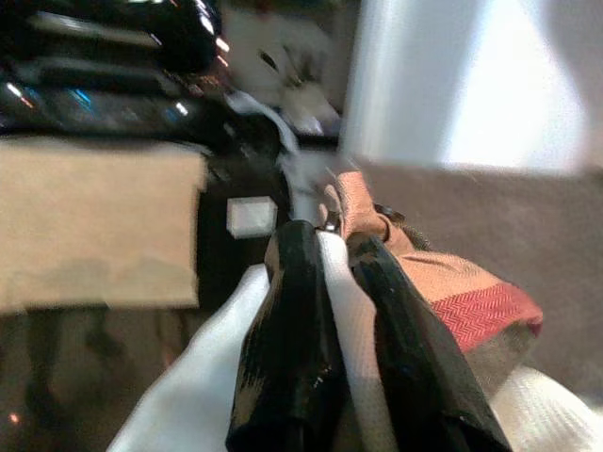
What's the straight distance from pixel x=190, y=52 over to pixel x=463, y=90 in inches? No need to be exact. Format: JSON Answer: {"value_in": 25}
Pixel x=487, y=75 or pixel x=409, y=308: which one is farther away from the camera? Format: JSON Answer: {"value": "pixel x=487, y=75"}
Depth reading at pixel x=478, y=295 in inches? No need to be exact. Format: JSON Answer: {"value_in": 4}
